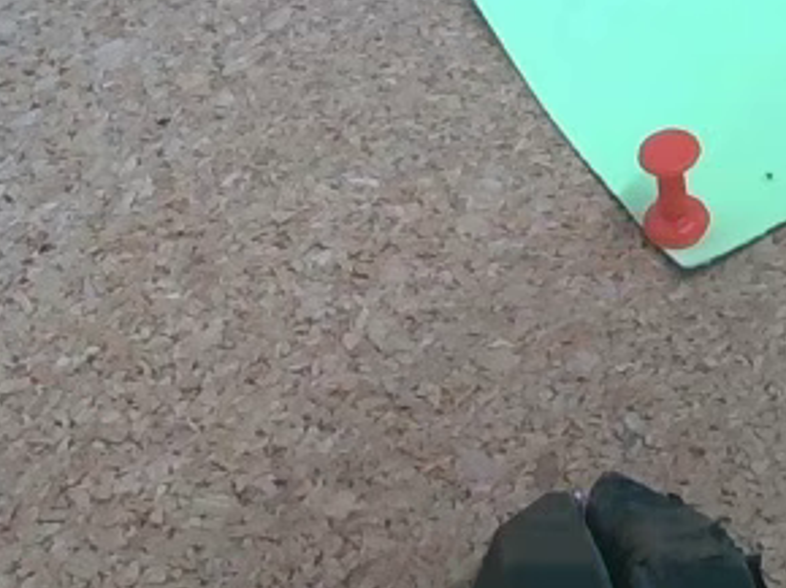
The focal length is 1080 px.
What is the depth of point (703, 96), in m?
0.143
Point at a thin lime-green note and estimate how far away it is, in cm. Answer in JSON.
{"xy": [646, 1], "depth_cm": 15.4}
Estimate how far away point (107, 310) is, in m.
0.115
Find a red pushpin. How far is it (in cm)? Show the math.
Pixel: (676, 223)
Edges: (672, 128), (677, 247)
Apparent size = √((677 − 672)² + (247 − 128)²) = 119 px
Actual size ≈ 1.4 cm
Distance from the camera = focal length × actual size ÷ apparent size = 1080 × 1.4 ÷ 119 = 12.7 cm
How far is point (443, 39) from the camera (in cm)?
14.6
